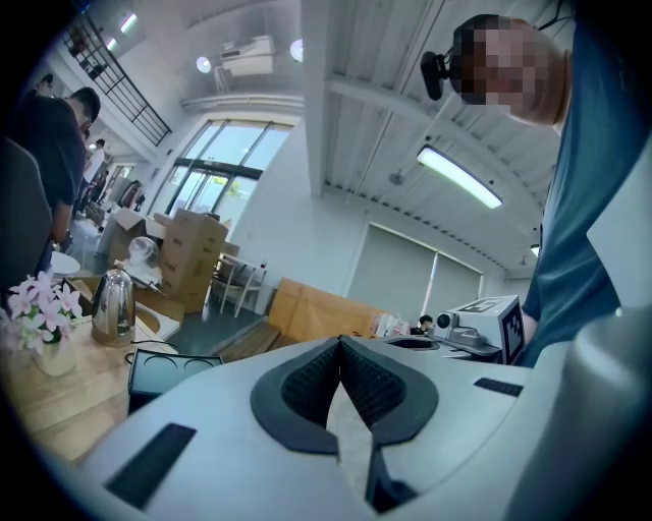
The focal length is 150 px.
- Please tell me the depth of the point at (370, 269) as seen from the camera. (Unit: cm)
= 284.5
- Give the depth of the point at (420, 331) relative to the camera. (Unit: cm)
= 232.1
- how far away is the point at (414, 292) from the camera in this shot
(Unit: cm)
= 291.7
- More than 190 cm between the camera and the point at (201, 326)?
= No.
